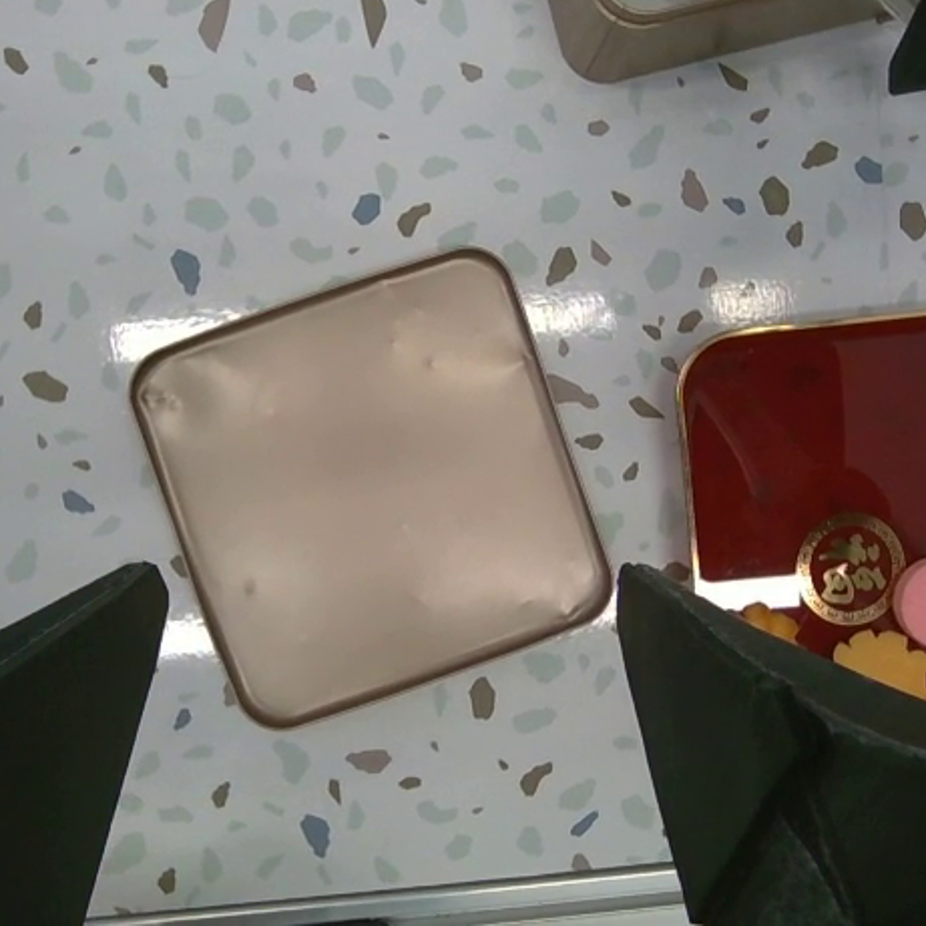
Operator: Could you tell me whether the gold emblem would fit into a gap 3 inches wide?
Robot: Yes.
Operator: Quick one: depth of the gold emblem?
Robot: 15.0 inches.
